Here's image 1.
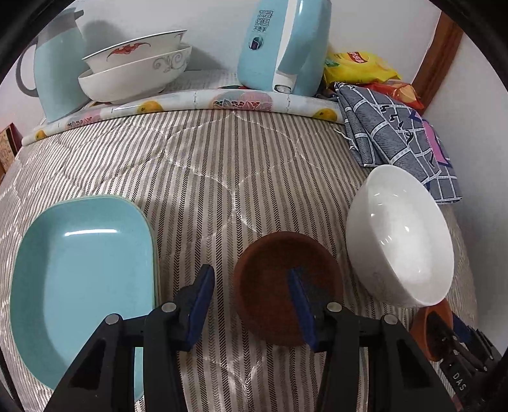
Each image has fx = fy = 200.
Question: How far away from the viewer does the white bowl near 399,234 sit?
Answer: Around 153 millimeters

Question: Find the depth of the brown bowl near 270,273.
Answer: Around 121 millimeters

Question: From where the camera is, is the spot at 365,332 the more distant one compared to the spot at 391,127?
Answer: No

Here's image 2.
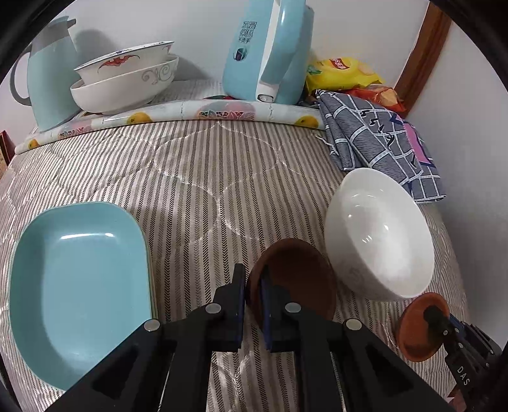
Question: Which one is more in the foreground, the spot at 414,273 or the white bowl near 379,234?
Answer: The spot at 414,273

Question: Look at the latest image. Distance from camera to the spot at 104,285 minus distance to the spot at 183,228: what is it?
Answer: Around -50 millimeters

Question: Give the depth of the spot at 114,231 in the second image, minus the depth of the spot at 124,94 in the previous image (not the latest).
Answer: -71 millimeters

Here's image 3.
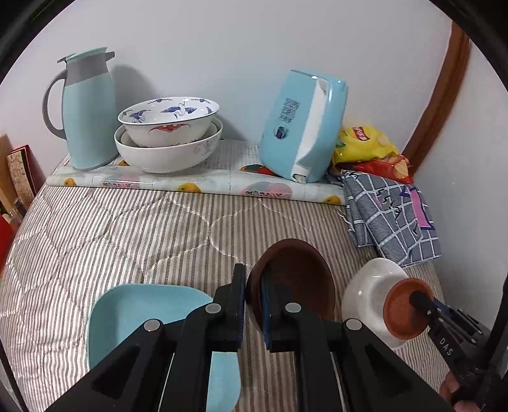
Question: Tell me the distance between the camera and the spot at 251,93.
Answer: Around 380 millimeters

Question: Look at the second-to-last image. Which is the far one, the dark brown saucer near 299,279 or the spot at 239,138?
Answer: The spot at 239,138

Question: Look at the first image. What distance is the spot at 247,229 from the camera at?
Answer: Around 157 millimeters

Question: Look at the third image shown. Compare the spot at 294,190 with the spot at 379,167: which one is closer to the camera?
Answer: The spot at 294,190

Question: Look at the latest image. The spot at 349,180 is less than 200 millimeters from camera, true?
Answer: No

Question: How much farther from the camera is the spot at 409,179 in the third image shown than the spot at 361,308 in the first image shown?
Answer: 196 millimeters

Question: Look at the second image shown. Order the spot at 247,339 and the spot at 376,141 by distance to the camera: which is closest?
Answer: The spot at 247,339

